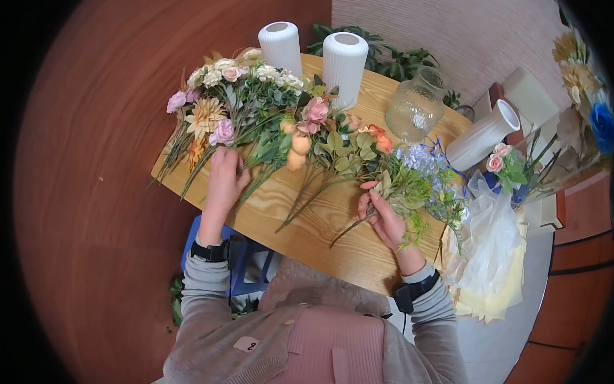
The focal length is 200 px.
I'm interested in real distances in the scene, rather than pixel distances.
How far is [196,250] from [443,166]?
0.474 m

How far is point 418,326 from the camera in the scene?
0.297 m

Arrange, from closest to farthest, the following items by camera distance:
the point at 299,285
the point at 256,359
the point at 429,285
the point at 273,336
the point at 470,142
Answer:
the point at 256,359 < the point at 273,336 < the point at 429,285 < the point at 470,142 < the point at 299,285

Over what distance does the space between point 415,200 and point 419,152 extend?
8.5 cm

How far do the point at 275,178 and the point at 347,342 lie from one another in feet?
1.185

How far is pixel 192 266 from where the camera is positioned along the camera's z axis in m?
0.318

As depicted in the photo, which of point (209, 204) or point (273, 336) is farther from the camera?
point (209, 204)

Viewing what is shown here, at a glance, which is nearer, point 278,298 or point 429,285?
point 429,285

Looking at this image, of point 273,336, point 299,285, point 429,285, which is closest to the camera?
point 273,336

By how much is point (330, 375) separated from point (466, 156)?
52.0 centimetres

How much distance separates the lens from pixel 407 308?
31.1 centimetres

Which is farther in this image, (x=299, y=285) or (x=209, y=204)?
(x=299, y=285)

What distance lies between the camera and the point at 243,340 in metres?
0.197

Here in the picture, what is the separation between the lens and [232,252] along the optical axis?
0.381 meters

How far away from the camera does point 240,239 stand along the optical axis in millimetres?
398

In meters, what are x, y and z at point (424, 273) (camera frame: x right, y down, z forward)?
(0.223, 0.156, 0.312)

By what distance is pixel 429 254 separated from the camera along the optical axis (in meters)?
0.385

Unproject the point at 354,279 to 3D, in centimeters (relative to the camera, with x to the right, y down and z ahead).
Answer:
(9.9, 18.5, 38.5)

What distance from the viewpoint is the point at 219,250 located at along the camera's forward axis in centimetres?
35.7

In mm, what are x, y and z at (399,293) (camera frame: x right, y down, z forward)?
(170, 191, 311)

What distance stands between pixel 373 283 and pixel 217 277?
32.2cm

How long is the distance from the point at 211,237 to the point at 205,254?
0.037 m

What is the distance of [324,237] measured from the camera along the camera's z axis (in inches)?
16.21
